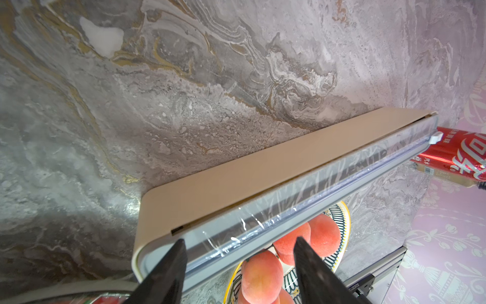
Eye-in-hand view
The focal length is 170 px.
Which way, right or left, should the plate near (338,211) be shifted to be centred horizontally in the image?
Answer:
Left
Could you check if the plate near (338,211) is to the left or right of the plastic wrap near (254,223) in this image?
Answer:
Right
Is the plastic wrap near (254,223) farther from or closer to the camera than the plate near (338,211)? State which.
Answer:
Closer
